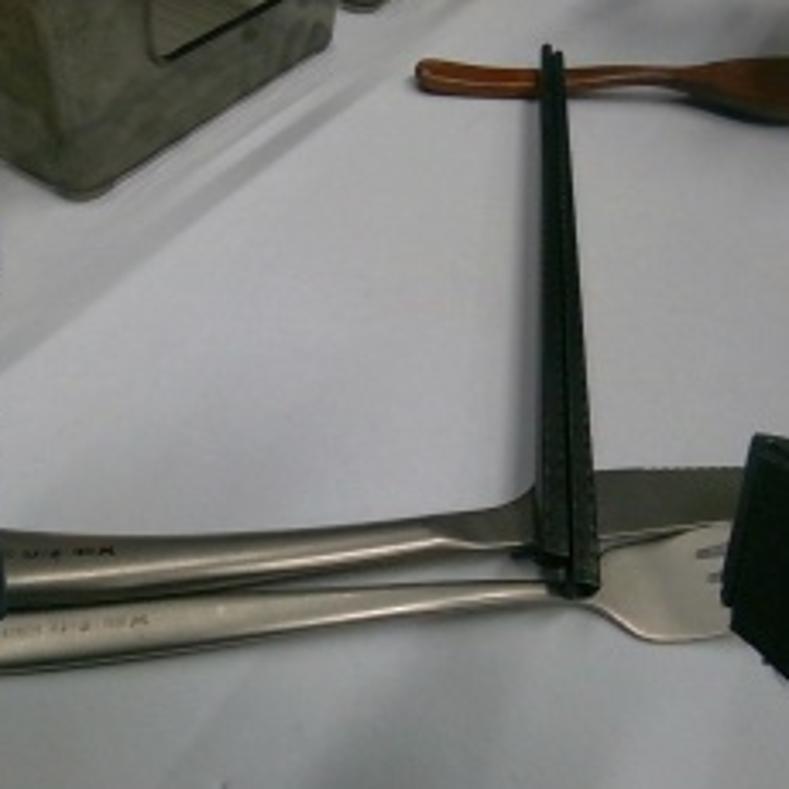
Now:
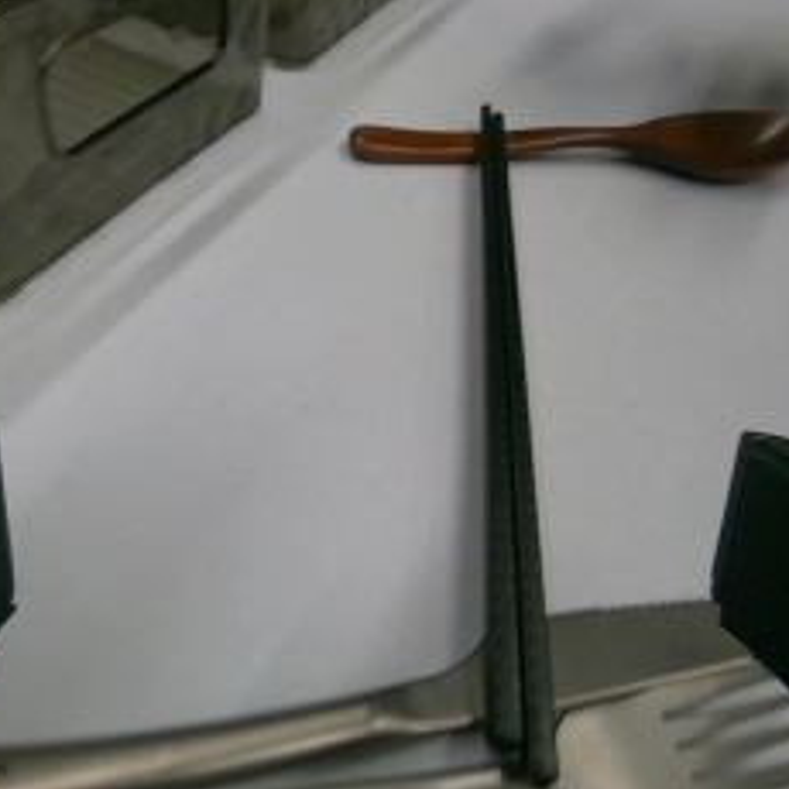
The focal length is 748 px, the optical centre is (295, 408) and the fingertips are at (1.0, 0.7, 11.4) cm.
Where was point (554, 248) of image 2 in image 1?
[608, 174]
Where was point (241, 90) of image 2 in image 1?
[315, 26]
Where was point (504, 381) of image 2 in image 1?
[559, 285]
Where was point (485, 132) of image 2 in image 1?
[545, 67]
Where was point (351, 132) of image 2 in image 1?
[417, 65]
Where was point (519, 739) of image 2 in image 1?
[565, 555]
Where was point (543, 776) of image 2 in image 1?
[586, 586]
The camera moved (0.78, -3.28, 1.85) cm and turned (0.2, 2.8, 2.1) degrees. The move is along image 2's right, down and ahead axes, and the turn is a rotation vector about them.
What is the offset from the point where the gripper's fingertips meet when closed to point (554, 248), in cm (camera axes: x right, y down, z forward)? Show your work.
Match in image 1: (608, 174)
Lens distortion: small
Corrected for the turn = (608, 174) rotated by (-0.2, -2.8, -2.1) degrees = (557, 171)
Shift in y = 171 - 248 = -77 px
Pixels from centre = 171 - 408 = -237 px
Depth = (focal length × move down - pixels from centre × move ahead) / shift = (748 × (-3.28) - (-237) × 1.85) / (-77) = (-2453.44 - (-438.45)) / (-77) = -2014.99 / (-77) = 26.2 cm
Right of the camera = (x - centre x) × depth / focal length = (554 - 295) × 26.2 / 748 = 9.1 cm
Down from the camera = (y - centre y) × depth / focal length = (248 - 408) × 26.2 / 748 = -5.6 cm
Offset = (right, down, depth) - fingertips = (9.1, -5.6, 26.2) - (1.0, 0.7, 11.4) = (8.1, -6.3, 14.8) cm
Between the fingers? no
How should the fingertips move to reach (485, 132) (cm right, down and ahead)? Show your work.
Match in image 1: (545, 67)
Lens distortion: small
Corrected for the turn = (545, 67) rotated by (-0.2, -2.8, -2.1) degrees = (492, 67)
Shift in y = 67 - 132 = -65 px
Pixels from centre = 67 - 408 = -341 px
Depth = (focal length × move down - pixels from centre × move ahead) / shift = (748 × (-3.28) - (-341) × 1.85) / (-65) = (-2453.44 - (-630.85)) / (-65) = -1822.59 / (-65) = 28.0 cm
Right of the camera = (x - centre x) × depth / focal length = (485 - 295) × 28.0 / 748 = 7.1 cm
Down from the camera = (y - centre y) × depth / focal length = (132 - 408) × 28.0 / 748 = -10.3 cm
Offset = (right, down, depth) - fingertips = (7.1, -10.3, 28.0) - (1.0, 0.7, 11.4) = (6.1, -11.0, 16.6) cm
Between the fingers? no
